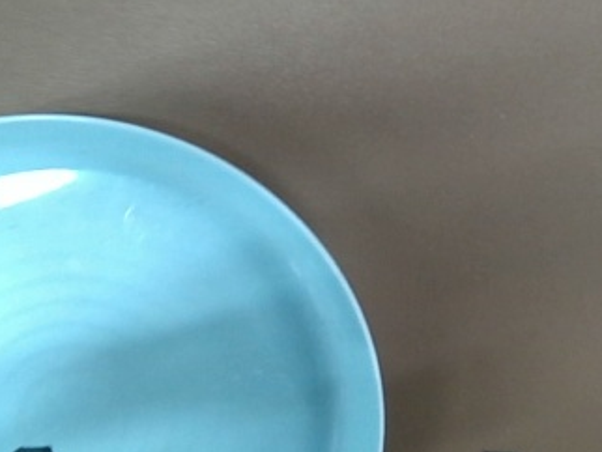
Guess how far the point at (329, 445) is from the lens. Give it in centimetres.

approx. 23.5 centimetres

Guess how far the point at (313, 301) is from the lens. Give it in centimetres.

approx. 22.6 centimetres

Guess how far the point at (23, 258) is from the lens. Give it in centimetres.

approx. 21.8 centimetres

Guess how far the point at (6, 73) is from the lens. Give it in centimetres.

approx. 21.0 centimetres

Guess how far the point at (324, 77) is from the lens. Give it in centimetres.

approx. 21.9 centimetres

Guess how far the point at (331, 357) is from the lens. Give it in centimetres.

approx. 23.0 centimetres

